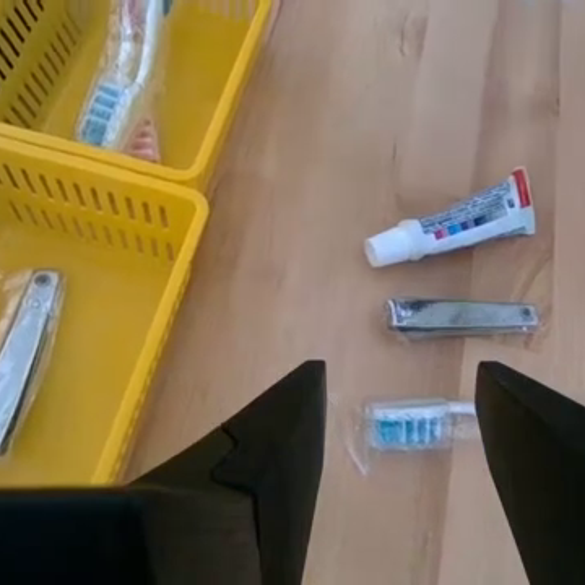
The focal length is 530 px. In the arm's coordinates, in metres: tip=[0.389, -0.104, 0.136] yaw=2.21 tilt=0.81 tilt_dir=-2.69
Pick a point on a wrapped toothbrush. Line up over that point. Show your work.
Wrapped toothbrush: pixel (405, 426)
Going straight down, the gripper lands at: (323, 471)
Offset right in the picture ~ 0.034 m
Offset up in the picture ~ 0.019 m
Picture right, in the arm's axes = (cos(yaw), sin(yaw)) = (cos(2.21), sin(2.21)) = (-0.597, 0.803)
Picture up, in the arm's axes = (-sin(yaw), cos(yaw)) = (-0.803, -0.597)
Move = offset right * picture right + offset up * picture up = 0.034 * (-0.597, 0.803) + 0.019 * (-0.803, -0.597) = (-0.036, 0.016) m
Goal = tip + move = (0.389, -0.104) + (-0.036, 0.016) = (0.353, -0.088) m
Length of the move = sqrt((-0.036)**2 + 0.016**2) = 0.039 m
Lined up already (within 0.02 m)? 0.039 >= 0.02, so no
